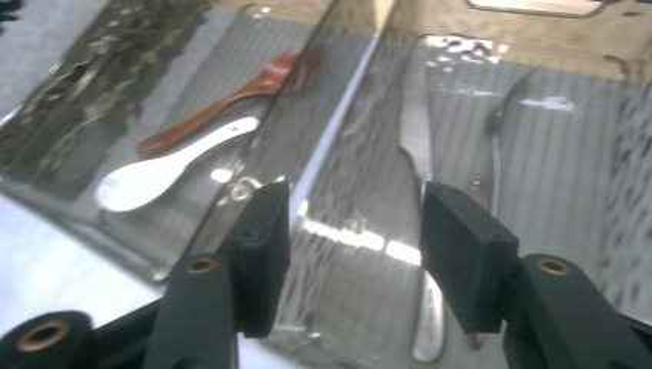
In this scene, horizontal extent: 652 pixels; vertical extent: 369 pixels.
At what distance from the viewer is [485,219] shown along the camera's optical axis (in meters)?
0.077

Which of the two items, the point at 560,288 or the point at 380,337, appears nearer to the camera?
the point at 560,288

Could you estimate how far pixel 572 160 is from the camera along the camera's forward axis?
21.5 centimetres

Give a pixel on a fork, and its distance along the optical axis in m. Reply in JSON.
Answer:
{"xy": [495, 145], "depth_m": 0.230}

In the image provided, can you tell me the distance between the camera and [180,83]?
317mm

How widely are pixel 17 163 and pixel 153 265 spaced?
12.3 cm

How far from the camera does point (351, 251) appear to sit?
22.0cm

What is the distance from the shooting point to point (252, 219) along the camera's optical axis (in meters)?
0.082

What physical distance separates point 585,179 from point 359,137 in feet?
0.477

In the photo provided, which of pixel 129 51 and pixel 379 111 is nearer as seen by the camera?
pixel 379 111

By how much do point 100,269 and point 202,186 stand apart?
10.1cm

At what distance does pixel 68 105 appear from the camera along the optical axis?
0.259m

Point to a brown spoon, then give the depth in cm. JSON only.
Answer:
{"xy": [225, 103], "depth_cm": 28.1}

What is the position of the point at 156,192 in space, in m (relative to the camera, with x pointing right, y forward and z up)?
(-0.131, 0.257, -0.006)

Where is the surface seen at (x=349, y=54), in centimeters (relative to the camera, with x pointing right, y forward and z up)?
(1.9, 25.8, 10.0)

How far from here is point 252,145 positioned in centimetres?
18.3

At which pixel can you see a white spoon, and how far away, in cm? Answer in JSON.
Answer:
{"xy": [168, 165], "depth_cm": 26.6}

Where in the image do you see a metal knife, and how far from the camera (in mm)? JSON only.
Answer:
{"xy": [419, 139], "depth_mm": 240}

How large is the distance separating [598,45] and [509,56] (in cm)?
5.4

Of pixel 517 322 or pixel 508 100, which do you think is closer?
pixel 517 322

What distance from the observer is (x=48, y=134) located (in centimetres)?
25.3
